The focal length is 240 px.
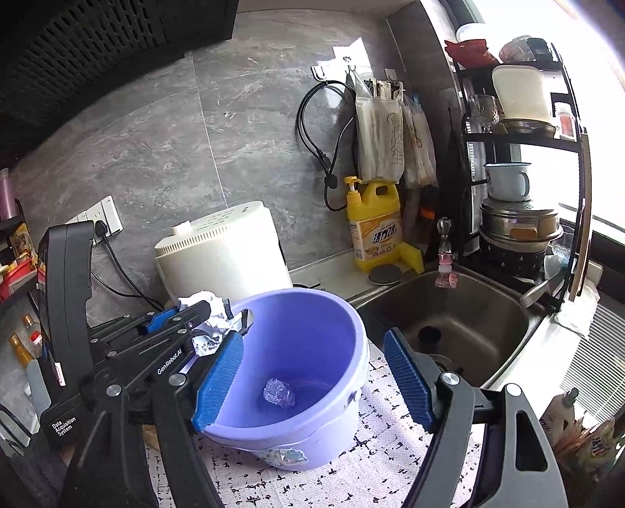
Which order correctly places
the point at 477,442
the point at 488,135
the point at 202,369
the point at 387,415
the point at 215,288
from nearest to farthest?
1. the point at 202,369
2. the point at 477,442
3. the point at 387,415
4. the point at 215,288
5. the point at 488,135

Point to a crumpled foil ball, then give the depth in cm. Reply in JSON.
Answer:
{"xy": [279, 393], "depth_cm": 30.7}

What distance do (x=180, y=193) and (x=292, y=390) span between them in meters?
0.452

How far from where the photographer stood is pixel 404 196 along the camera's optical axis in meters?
0.605

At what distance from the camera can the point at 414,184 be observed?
0.565 meters

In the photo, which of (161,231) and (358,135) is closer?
(161,231)

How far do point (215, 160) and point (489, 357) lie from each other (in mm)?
766

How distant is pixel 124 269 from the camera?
45.0 centimetres

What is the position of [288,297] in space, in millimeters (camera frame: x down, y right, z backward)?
(36, -29, -291)

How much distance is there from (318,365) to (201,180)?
0.438 meters

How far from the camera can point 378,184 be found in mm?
545

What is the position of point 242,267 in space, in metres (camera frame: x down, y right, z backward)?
(-0.001, -0.096, -0.319)

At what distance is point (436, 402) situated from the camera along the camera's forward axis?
0.065 meters

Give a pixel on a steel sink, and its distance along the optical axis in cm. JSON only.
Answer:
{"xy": [461, 313], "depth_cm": 51.3}

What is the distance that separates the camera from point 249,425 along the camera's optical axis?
26.6 cm

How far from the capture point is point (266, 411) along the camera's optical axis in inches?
11.74

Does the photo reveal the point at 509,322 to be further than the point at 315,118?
No

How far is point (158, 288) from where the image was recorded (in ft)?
1.637

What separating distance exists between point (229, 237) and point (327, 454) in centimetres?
28.6
